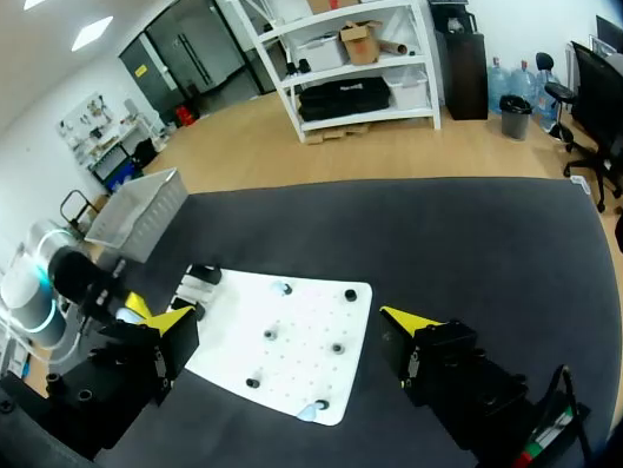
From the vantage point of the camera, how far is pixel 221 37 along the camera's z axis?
2663mm

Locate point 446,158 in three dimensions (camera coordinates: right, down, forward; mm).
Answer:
(883, -476, 1393)

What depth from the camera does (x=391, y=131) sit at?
1.764m

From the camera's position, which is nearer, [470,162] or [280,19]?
[470,162]

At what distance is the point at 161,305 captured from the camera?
36.1cm

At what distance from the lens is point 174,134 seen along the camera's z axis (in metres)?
4.119

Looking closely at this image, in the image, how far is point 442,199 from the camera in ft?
1.028

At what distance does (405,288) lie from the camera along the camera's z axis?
25.9cm

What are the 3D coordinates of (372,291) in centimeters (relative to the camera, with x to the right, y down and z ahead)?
(6.9, 6.5, 27.1)

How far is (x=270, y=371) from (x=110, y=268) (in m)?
0.564

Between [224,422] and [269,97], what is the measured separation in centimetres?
389.3

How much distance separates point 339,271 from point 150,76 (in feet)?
16.734

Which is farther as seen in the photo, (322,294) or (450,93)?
(450,93)

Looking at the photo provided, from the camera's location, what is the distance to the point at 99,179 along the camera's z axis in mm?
2791

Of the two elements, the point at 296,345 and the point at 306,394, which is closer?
the point at 306,394

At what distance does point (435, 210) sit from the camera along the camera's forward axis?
12.12 inches

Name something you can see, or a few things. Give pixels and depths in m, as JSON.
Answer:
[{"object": "box", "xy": [143, 216], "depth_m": 0.448}, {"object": "board", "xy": [290, 343], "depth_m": 0.258}]

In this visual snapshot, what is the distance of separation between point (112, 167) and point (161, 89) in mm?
1755
